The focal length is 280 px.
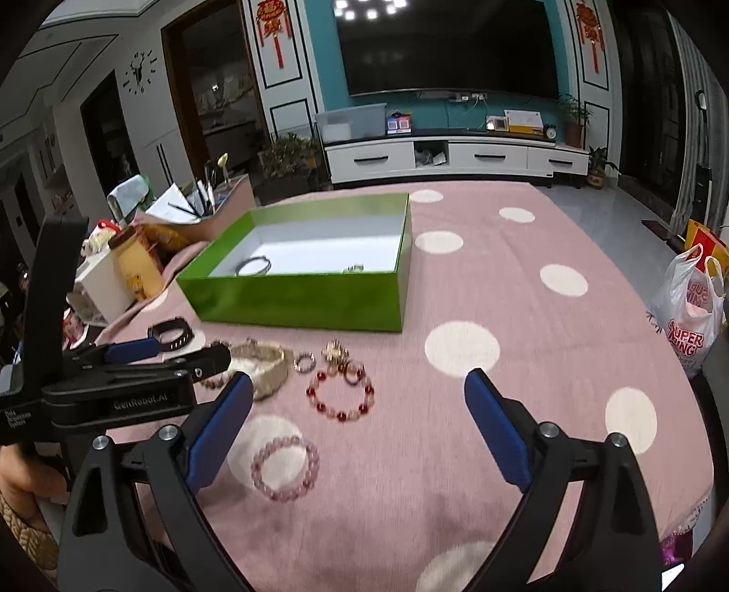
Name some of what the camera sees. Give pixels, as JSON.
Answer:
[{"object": "pale pink bead bracelet", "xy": [285, 466]}]

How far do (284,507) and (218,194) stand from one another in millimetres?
657

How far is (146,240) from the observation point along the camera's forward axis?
0.465 meters

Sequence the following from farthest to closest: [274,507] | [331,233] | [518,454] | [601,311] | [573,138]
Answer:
[573,138] → [331,233] → [601,311] → [274,507] → [518,454]

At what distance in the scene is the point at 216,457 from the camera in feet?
0.238

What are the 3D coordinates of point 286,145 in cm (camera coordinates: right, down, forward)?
(-54.8, -111.3, 181.9)

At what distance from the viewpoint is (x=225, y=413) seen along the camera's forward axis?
84mm

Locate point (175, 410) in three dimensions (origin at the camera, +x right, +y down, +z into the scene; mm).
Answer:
(-85, 53, 100)

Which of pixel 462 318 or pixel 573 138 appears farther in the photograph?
pixel 573 138

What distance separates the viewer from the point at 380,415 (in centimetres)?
21.2

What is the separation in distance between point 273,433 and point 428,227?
37.5cm

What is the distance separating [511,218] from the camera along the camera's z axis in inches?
17.29

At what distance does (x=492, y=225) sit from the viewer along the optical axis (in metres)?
0.426

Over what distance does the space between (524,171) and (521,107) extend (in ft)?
1.919

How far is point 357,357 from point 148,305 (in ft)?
1.341

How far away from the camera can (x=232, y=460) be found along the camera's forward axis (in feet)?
0.621

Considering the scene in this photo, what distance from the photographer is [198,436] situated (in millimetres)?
67

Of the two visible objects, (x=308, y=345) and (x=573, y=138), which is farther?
(x=573, y=138)
